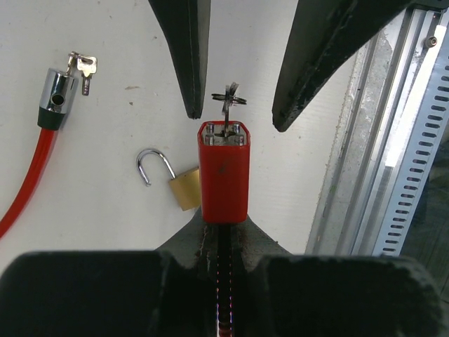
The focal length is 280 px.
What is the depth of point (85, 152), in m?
0.31
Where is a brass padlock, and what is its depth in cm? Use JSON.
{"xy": [184, 185], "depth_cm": 30.9}
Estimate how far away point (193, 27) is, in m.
0.07
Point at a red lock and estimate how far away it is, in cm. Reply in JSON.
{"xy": [223, 154], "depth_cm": 9.2}
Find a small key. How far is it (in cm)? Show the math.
Position in the image: (86, 63)
Opposite edges: (86, 55), (86, 95)
Span in pixels = 95 − 55 = 40 px
Actual span ≈ 4.0 cm
Depth = focal length × actual span ÷ span in pixels = 280 × 4.0 ÷ 40 = 28.0 cm
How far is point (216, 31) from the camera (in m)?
0.28
